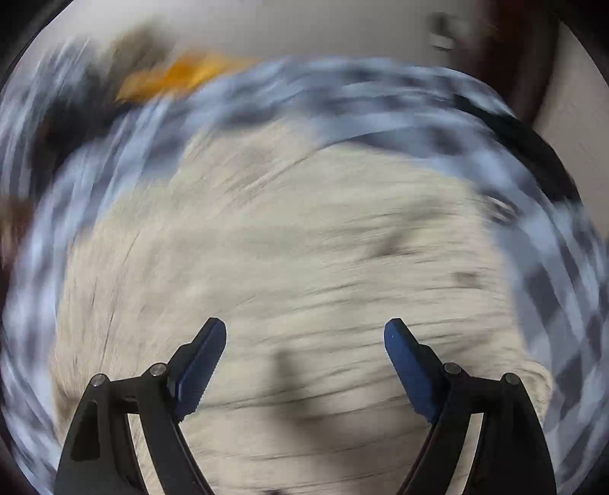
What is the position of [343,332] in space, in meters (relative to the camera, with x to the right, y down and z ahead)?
(0.032, 0.059, 0.184)

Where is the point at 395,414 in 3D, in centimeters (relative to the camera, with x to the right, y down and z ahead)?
(7.1, 12.0, 14.3)

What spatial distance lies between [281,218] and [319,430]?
0.20 meters

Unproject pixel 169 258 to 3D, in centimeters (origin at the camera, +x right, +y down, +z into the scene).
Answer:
(-14.1, -0.1, 21.5)

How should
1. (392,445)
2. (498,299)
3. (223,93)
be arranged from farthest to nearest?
(223,93)
(498,299)
(392,445)

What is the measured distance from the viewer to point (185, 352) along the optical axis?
8.3 centimetres

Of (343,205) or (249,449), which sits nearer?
(249,449)

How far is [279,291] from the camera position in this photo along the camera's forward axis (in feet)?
0.65

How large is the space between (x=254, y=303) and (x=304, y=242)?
2.79 inches

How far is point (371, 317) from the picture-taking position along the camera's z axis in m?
0.19

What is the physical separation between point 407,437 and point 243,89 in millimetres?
681

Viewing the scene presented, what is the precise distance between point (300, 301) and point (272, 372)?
2.53 inches

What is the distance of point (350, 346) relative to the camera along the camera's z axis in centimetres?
17.8

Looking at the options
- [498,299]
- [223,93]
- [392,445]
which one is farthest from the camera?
[223,93]

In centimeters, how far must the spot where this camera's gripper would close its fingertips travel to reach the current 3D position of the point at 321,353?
6.3

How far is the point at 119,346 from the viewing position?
0.587ft

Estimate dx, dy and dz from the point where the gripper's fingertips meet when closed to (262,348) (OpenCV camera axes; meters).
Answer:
(-0.036, 0.037, 0.053)

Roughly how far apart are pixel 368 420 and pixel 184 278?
0.20 meters

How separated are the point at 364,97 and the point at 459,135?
228 mm

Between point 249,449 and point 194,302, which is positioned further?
point 194,302

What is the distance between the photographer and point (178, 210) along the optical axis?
10.10 inches

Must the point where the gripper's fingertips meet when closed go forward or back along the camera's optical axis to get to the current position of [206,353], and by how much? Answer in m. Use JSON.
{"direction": "back", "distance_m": 0.038}

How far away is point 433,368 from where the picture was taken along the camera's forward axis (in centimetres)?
7.4

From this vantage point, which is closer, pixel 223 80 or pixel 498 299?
pixel 498 299

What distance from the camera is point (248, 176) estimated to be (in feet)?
0.91

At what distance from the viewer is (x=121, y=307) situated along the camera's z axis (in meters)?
0.19

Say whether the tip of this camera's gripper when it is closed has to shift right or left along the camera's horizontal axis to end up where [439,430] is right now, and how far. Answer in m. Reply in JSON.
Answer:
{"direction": "right", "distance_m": 0.037}
